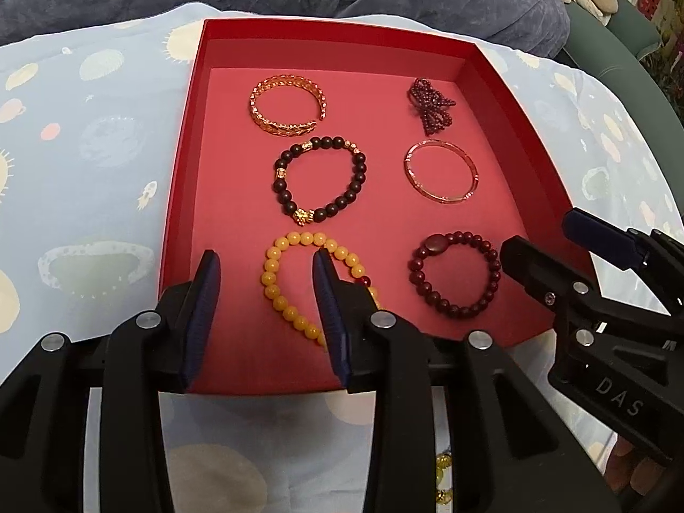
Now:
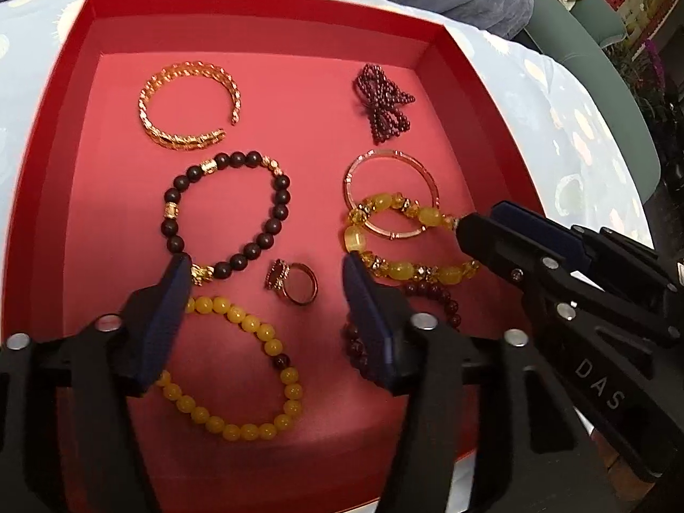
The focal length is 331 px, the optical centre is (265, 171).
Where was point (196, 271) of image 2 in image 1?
[301, 214]
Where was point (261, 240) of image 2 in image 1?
[347, 195]
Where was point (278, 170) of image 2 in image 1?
[356, 150]
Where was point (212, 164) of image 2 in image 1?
[309, 144]
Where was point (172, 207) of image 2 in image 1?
[281, 171]
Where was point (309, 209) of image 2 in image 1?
[380, 178]
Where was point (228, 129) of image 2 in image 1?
[318, 121]
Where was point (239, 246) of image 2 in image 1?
[331, 198]
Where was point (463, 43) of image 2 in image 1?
[496, 60]
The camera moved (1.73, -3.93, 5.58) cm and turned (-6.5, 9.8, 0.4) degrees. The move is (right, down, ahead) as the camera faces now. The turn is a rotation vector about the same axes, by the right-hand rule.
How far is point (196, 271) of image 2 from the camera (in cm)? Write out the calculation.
Match in image 1: (301, 214)
Lens distortion: small
With the camera's turn undone = (301, 214) rotated by (6.5, -9.8, -0.4) degrees = (244, 176)
Disparity in y = 176 - 271 = -95 px
Pixels from centre = 176 - 171 = 5 px
Depth = (focal length * move down - pixels from centre * move ahead) / disparity = (331 * (-3.93) - 5 * 5.58) / (-95) = (-1300.83 - 27.9) / (-95) = -1328.73 / (-95) = 14.0 cm
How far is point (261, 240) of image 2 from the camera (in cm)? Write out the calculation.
Match in image 1: (347, 195)
Lens distortion: small
With the camera's turn undone = (347, 195) rotated by (6.5, -9.8, -0.4) degrees = (289, 157)
Disparity in y = 157 - 240 = -83 px
Pixels from centre = 157 - 171 = -14 px
Depth = (focal length * move down - pixels from centre * move ahead) / disparity = (331 * (-3.93) - (-14) * 5.58) / (-83) = (-1300.83 - (-78.12)) / (-83) = -1222.71 / (-83) = 14.7 cm
